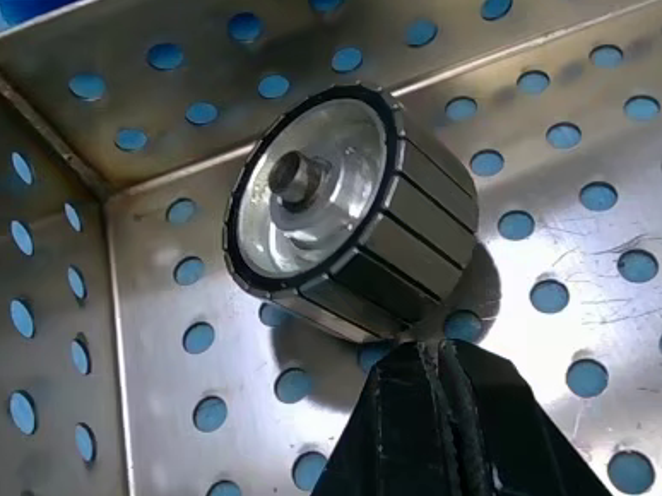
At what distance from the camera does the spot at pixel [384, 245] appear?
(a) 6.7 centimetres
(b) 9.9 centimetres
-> b
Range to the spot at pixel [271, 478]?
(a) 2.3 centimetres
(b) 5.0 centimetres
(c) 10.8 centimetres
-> c
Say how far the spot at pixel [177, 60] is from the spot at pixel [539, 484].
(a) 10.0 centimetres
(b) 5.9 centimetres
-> a
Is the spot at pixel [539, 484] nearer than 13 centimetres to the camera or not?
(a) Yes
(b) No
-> a
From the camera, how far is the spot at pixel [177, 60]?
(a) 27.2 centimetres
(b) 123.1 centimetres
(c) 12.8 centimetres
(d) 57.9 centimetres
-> c
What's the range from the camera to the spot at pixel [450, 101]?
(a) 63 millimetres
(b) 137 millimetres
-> b
